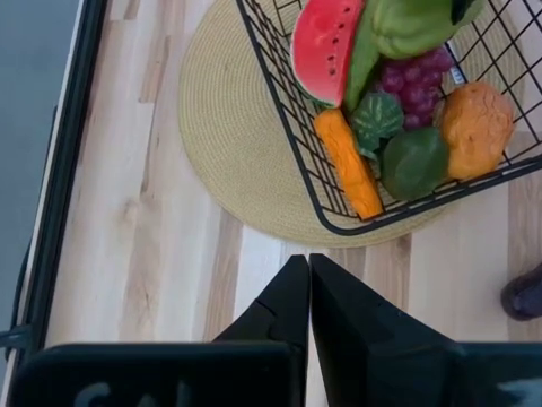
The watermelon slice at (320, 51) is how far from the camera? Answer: 0.362 meters
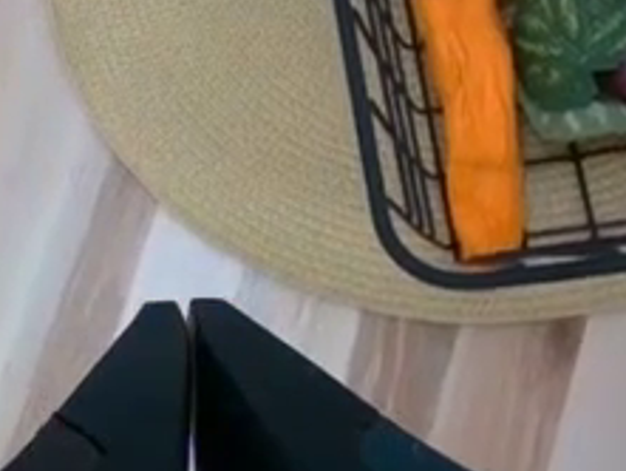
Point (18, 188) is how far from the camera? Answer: 0.401 meters
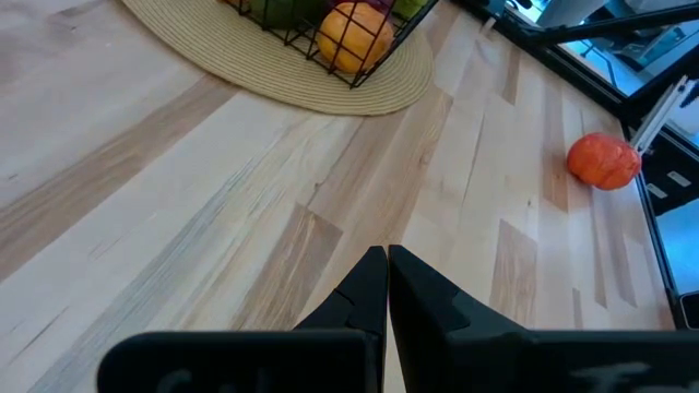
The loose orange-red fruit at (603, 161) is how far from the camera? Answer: 0.424 meters
